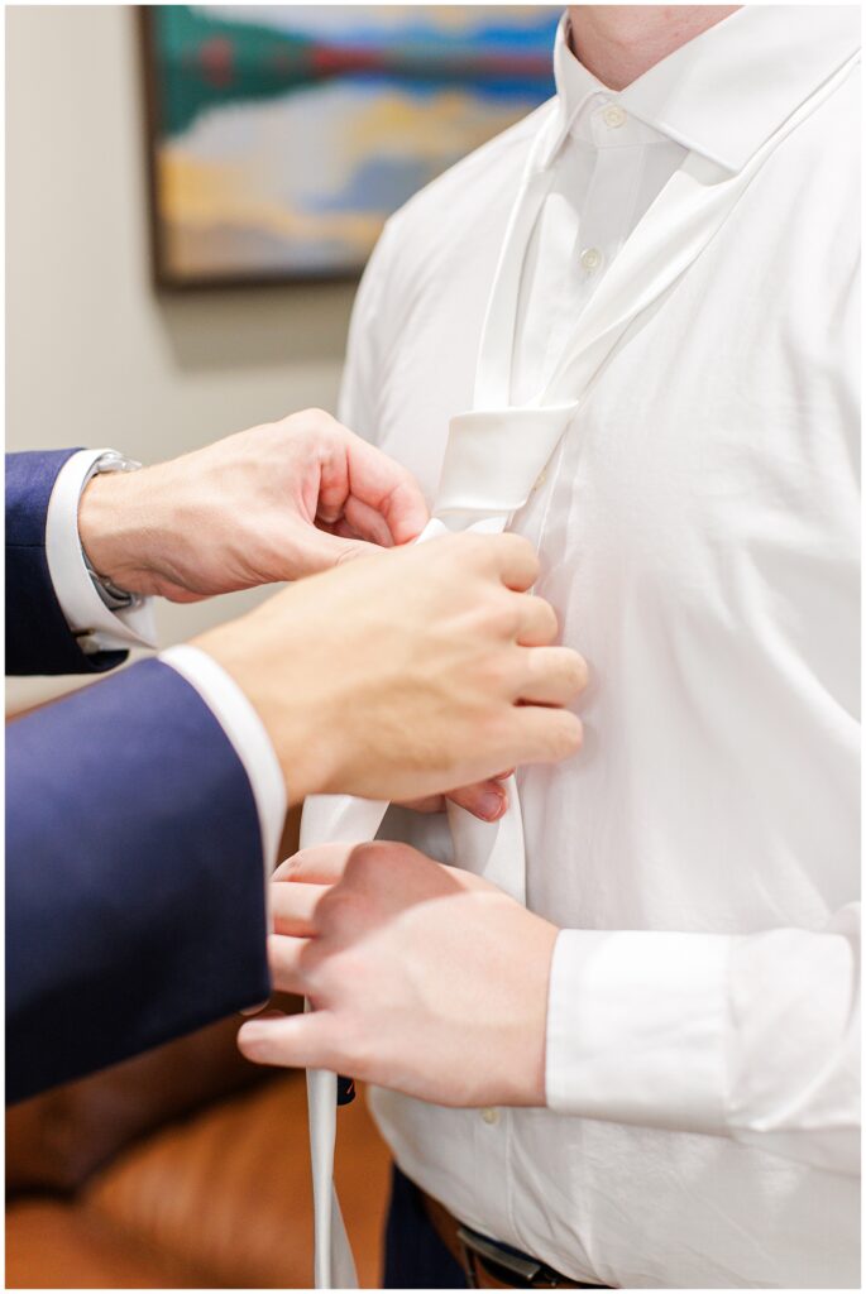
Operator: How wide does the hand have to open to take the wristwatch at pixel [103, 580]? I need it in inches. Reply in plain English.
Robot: The width of the wristwatch at pixel [103, 580] is 1.4in.
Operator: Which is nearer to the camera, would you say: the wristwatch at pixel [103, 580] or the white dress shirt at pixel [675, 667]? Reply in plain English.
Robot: The nearer to the camera, of the wristwatch at pixel [103, 580] and the white dress shirt at pixel [675, 667], is the white dress shirt.
